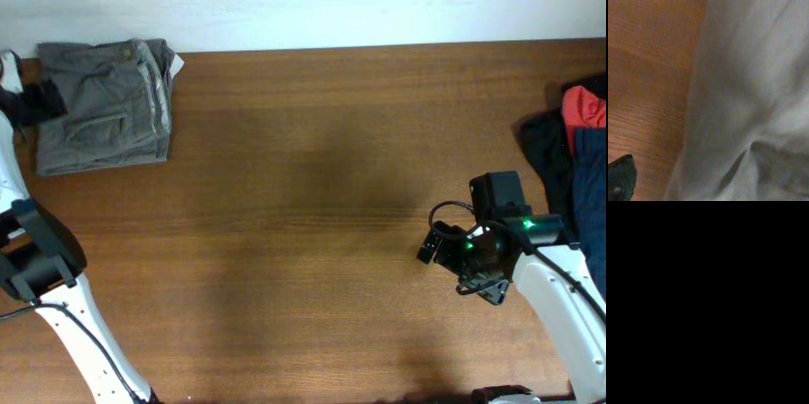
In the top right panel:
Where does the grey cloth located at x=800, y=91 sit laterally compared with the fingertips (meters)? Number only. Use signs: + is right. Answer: +0.063
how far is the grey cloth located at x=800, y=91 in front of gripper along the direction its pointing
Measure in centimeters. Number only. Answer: 7.2
